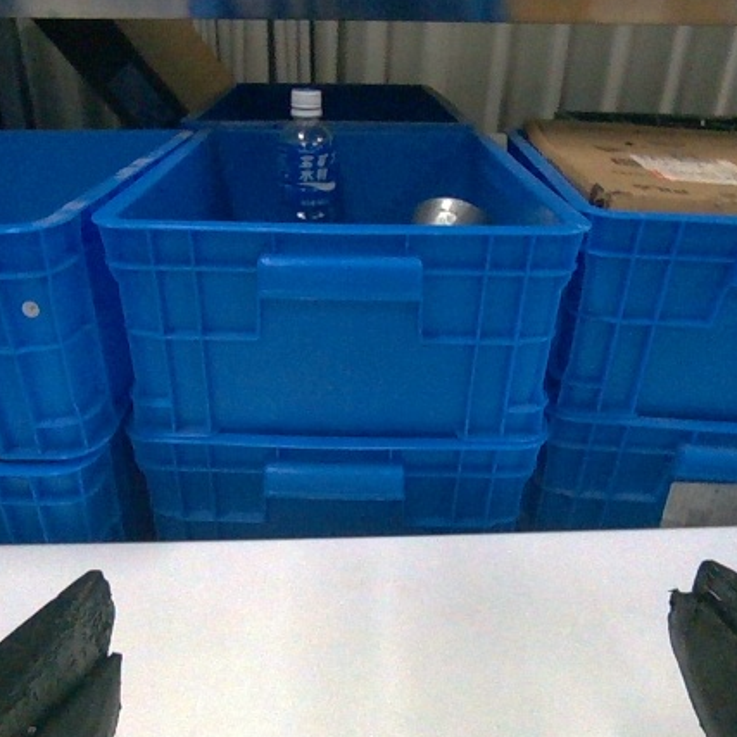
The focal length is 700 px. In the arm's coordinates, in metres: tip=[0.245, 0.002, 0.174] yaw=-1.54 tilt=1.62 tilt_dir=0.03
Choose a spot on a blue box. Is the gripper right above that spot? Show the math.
Blue box: at (370, 327)
Where the gripper would land: below the picture
Offset right in the picture ≈ 0.012 m
Offset up in the picture ≈ 0.366 m
Picture right, in the arm's axes = (cos(yaw), sin(yaw)) = (cos(-1.54), sin(-1.54)) = (0.031, -1.000)
Picture up, in the arm's axes = (-sin(yaw), cos(yaw)) = (1.000, 0.031)
Move = offset right × picture right + offset up × picture up = 0.012 × (0.031, -1.000) + 0.366 × (1.000, 0.031) = (0.366, -0.001) m
Target = tip + move = (0.245, 0.002) + (0.366, -0.001) = (0.611, 0.001) m
Length of the move = √(0.366² + (-0.001)²) = 0.366 m
Lined up (within 0.02 m)? 0.366 ≥ 0.02, so no
